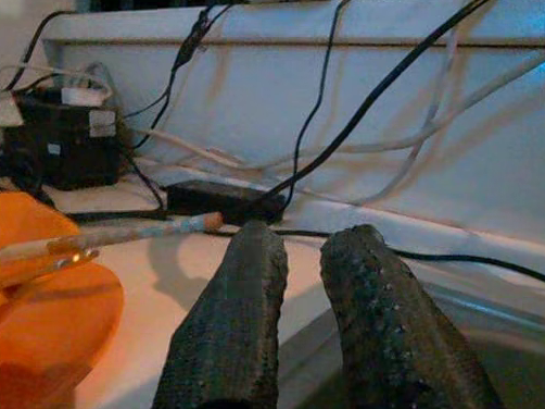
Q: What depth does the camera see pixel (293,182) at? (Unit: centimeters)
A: 41.9 centimeters
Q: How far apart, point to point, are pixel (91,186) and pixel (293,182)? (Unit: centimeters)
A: 31.9 centimeters
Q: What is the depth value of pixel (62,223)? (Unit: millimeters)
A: 264 millimeters
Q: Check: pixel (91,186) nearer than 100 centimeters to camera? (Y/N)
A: Y
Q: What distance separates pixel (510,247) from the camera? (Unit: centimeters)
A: 37.2 centimeters
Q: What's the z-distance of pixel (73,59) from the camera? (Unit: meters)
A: 0.712 meters
